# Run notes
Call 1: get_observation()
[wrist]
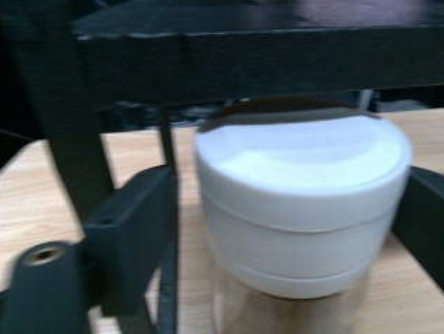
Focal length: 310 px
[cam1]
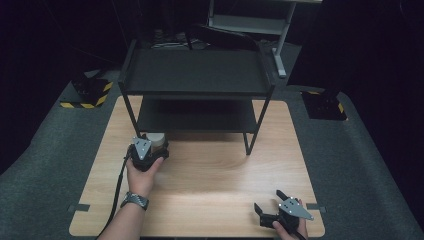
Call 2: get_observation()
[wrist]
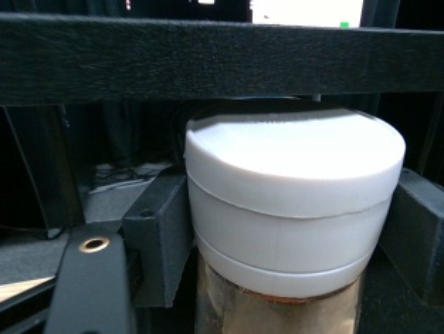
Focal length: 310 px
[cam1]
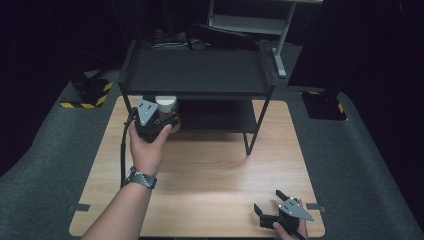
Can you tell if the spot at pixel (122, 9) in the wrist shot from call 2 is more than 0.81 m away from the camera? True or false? True
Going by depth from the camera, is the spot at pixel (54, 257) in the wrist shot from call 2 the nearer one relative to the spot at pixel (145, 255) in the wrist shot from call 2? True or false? False
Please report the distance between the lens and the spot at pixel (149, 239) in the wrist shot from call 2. It's 0.074 m away.
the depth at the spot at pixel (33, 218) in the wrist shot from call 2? The depth is 1.395 m.
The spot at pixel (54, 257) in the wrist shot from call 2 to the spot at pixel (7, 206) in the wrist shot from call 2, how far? They're about 0.280 m apart.
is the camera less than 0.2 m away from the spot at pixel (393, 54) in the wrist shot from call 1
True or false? True
